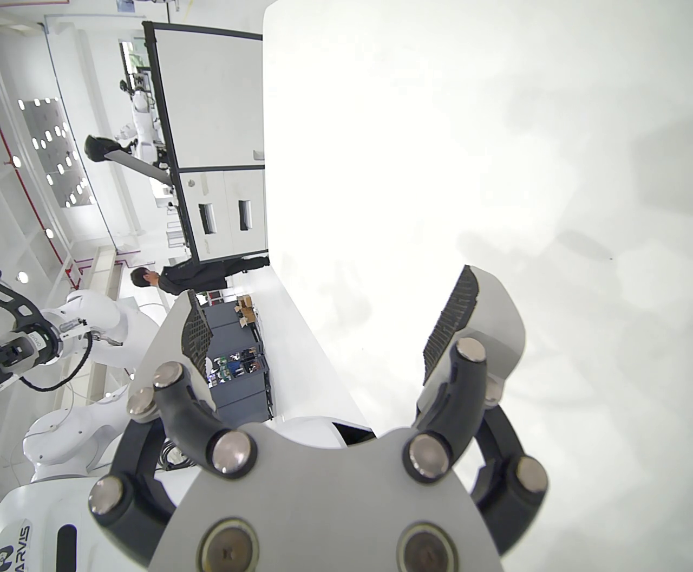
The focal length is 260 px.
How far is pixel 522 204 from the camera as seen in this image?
0.169 m

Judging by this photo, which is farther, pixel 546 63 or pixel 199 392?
pixel 546 63

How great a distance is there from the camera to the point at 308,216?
474 mm

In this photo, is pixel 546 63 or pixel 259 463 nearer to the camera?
pixel 259 463

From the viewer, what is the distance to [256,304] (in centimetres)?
499.3

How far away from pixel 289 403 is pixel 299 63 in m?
4.672

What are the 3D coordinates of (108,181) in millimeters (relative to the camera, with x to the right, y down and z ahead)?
(-4696, -1949, 5139)

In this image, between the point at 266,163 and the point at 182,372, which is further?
the point at 266,163

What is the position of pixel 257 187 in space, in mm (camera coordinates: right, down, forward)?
(-279, -315, 922)

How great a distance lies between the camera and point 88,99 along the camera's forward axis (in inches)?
166.09

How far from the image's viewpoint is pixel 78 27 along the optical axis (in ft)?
12.228

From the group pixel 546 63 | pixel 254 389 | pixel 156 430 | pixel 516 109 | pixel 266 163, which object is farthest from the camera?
pixel 254 389

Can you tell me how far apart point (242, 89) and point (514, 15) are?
2.687 ft

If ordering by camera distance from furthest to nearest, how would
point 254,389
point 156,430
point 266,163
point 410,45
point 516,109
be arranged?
1. point 254,389
2. point 266,163
3. point 410,45
4. point 516,109
5. point 156,430

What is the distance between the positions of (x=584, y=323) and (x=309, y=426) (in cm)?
54.2

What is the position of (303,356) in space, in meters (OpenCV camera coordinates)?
(-0.415, 1.018, 3.274)

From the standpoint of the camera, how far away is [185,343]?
3.62 inches

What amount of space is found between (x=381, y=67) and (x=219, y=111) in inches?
27.24

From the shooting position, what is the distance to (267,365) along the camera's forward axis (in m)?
4.553

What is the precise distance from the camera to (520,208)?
171mm

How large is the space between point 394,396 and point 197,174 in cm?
84.4

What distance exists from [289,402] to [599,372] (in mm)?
4712

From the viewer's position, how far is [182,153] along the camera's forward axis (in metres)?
0.760
